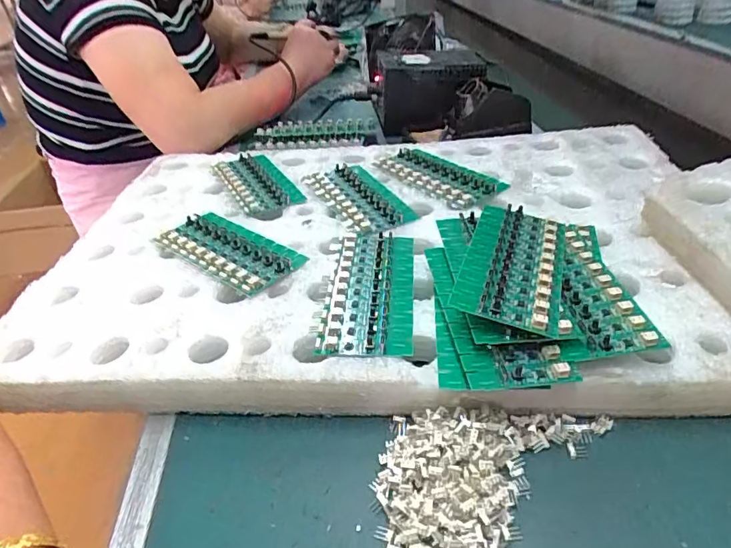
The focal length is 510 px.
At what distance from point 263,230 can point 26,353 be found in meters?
0.203

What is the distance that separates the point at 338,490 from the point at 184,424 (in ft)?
0.377

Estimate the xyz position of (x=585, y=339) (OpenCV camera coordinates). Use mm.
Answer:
(129, 38, 299)

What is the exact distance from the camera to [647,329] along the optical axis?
0.983 ft

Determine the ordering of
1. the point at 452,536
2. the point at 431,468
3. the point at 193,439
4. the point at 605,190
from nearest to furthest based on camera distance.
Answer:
1. the point at 452,536
2. the point at 431,468
3. the point at 193,439
4. the point at 605,190

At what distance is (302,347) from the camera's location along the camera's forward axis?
333 millimetres

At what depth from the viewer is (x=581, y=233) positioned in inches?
15.67

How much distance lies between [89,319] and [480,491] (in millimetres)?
297

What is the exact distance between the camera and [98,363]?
1.123ft

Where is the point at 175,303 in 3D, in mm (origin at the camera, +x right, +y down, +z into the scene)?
(-143, 22, 386)

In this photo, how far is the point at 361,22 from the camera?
138.1 cm

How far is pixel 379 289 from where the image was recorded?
36.6cm

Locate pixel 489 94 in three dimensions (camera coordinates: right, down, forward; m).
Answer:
(0.152, -0.220, 0.626)

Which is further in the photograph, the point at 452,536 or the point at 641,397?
the point at 641,397

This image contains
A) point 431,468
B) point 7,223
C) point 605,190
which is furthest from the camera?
point 7,223

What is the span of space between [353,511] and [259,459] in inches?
2.75

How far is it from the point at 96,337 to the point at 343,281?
0.585 feet

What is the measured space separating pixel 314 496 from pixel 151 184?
0.413 m

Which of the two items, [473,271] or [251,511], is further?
[473,271]

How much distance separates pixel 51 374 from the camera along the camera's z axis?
1.101 ft

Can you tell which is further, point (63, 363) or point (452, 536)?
point (63, 363)

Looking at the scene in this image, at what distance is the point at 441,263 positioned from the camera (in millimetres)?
370

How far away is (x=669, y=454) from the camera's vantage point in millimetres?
287
